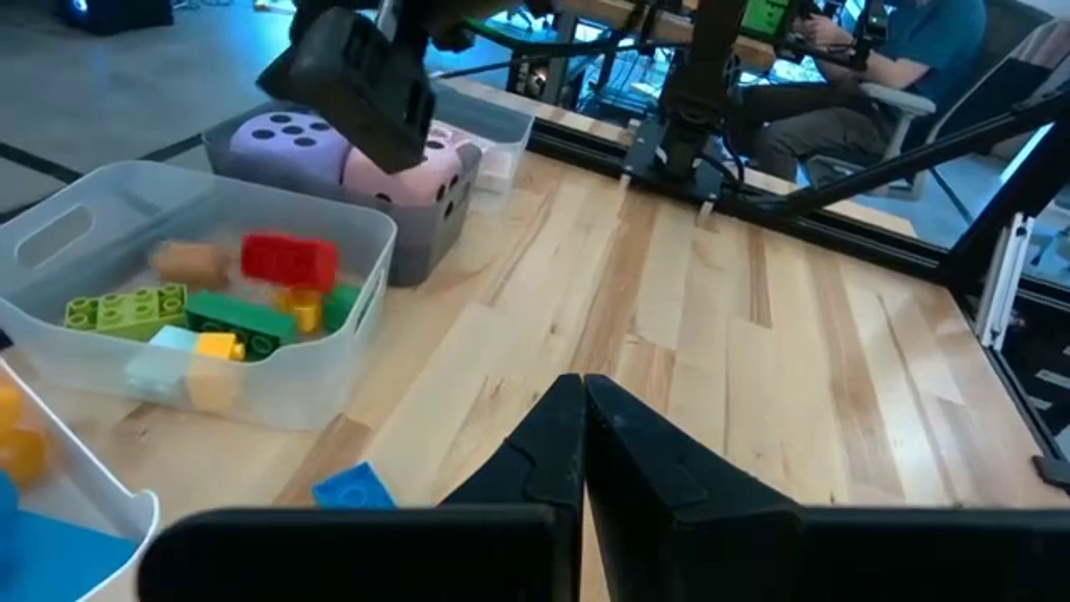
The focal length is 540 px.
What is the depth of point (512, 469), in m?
0.067
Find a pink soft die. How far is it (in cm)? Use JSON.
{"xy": [418, 186], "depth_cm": 44.6}
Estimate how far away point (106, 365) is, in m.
0.297
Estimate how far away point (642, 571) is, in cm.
6.7
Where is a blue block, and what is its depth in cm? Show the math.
Position in the image: (355, 490)
Endpoints: (313, 484), (383, 484)
Span in the image = 383 - 313 = 70 px
True span ~ 3.7 cm
Depth = focal length * true span / span in the image = 540 * 3.7 / 70 = 28.5 cm
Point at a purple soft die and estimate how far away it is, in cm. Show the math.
Position in the image: (291, 136)
Endpoints: (243, 124), (345, 156)
Span in the image = sqrt((345 - 243)**2 + (156 - 124)**2) = 107 px
True span ~ 8.6 cm
Depth = focal length * true span / span in the image = 540 * 8.6 / 107 = 43.4 cm
